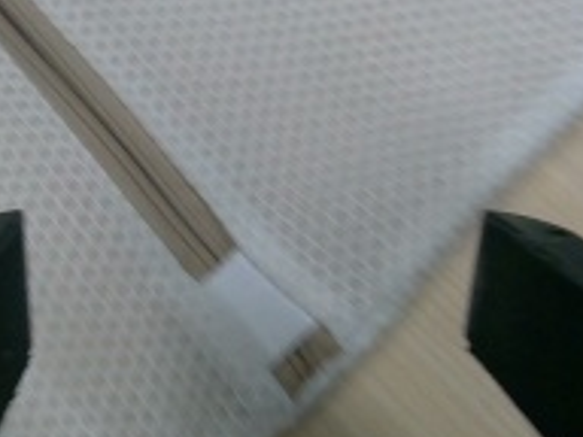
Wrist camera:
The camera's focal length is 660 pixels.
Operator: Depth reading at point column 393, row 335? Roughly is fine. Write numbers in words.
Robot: Fifteen centimetres.
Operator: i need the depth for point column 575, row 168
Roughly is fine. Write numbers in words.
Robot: Seventeen centimetres.
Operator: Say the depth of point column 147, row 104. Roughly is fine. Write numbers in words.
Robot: Sixteen centimetres.
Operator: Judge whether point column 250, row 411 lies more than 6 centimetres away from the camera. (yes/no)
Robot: Yes.
